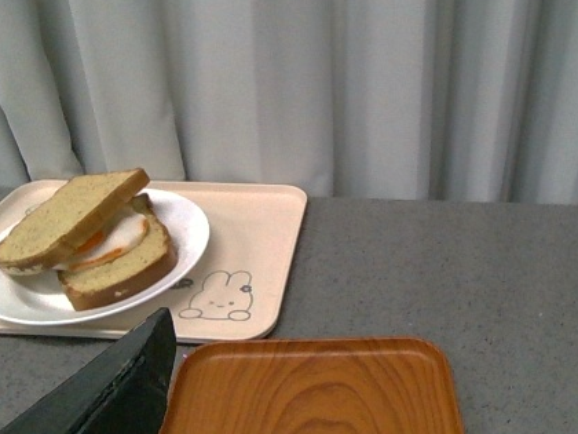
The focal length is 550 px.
farther one between the spot at column 314, row 318 and the spot at column 302, row 177	The spot at column 302, row 177
farther one between the spot at column 508, row 105 and the spot at column 10, row 131	The spot at column 10, row 131
estimated depth of the spot at column 146, row 84	65 centimeters
the spot at column 240, row 130 observed depth	67 centimeters
